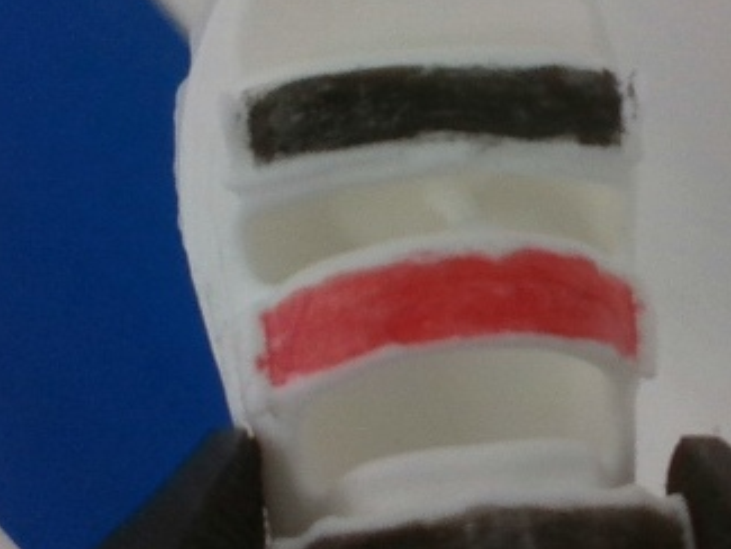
- Work out which of the shoe seen at (430, 282) and the point at (109, 109) is closer to the camera.
- The shoe seen at (430, 282) is the nearer one.
- Looking at this photo, is the point at (651, 1) or the point at (610, 543) farther from where the picture was taken?
- The more distant is the point at (651, 1).
- Work out how far the point at (228, 475) is from the camera's viewpoint. Give it in m.
- Around 0.103 meters.
- How far off is the point at (343, 111) from whoever took this picture in m?
- The depth is 0.097 meters.
